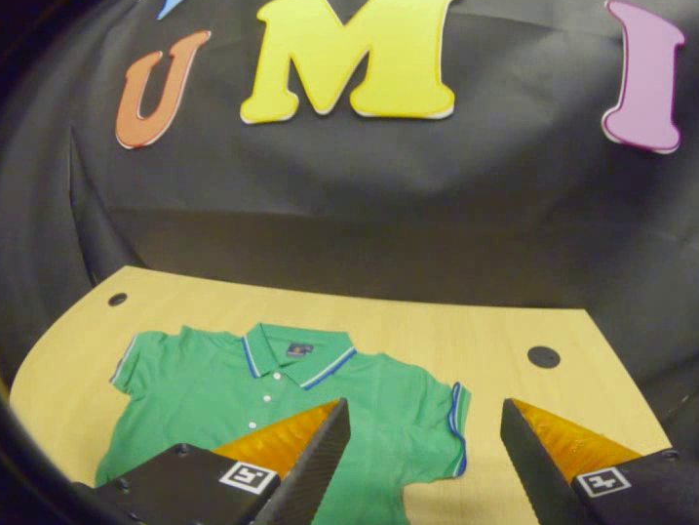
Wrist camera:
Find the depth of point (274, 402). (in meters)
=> Approximately 0.349 m.
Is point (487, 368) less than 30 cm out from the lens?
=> No.
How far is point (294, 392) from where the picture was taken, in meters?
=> Approximately 0.361 m.
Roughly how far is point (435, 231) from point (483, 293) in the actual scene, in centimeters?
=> Approximately 16.6 cm.
